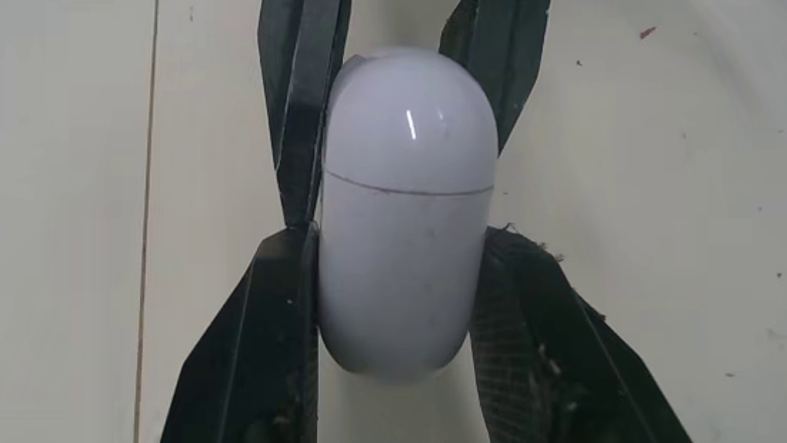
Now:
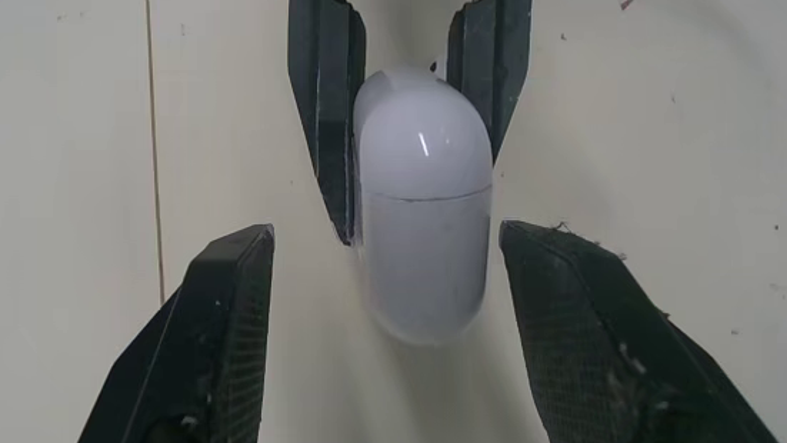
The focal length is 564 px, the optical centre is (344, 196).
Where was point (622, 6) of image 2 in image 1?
[640, 35]
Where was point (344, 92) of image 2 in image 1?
moved
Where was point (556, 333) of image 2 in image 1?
on the gripper
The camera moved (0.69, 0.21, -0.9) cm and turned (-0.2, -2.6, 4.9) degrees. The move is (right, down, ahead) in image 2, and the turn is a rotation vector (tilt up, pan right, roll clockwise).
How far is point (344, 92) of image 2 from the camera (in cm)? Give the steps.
In image 1: it moved, so can't triangulate
Depth by eye ≈ 11.4 cm
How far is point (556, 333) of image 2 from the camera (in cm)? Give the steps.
In image 1: it moves with the camera, so can't triangulate
Depth by eye ≈ 7.8 cm
